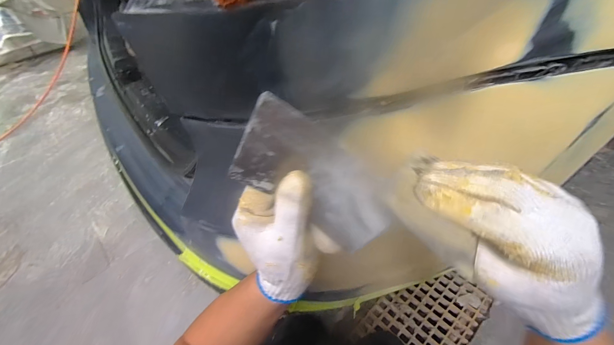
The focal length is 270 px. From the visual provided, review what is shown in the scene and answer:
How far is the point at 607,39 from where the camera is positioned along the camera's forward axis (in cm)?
35.6

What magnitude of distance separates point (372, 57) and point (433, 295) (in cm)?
104.6

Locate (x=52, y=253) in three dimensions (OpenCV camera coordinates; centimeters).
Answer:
(-123.5, 39.1, 131.0)

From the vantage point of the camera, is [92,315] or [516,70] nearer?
[516,70]

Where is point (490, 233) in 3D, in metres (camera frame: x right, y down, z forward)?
(0.121, 0.040, 0.178)

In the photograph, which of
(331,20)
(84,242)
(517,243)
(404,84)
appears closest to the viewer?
(517,243)

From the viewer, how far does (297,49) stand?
223mm

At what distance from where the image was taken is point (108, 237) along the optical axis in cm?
133.2

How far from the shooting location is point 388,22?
22.9 cm

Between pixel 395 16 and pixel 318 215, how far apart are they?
0.594 ft

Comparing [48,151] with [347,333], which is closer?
[347,333]

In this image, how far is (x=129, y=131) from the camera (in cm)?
70.9

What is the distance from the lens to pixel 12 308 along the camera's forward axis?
1163mm

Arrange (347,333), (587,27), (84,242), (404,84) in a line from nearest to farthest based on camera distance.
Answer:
(404,84) < (587,27) < (347,333) < (84,242)

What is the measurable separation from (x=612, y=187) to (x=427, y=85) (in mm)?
1787

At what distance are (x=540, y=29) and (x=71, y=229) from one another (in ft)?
6.14

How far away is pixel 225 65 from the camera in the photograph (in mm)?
232

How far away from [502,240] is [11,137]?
292.5 cm

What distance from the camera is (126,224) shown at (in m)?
1.36

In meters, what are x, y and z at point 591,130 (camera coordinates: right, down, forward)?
(0.401, -0.059, 0.381)

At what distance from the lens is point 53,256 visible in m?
1.30

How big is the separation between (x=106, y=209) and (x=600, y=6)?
186.7cm

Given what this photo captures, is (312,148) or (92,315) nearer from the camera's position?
(312,148)
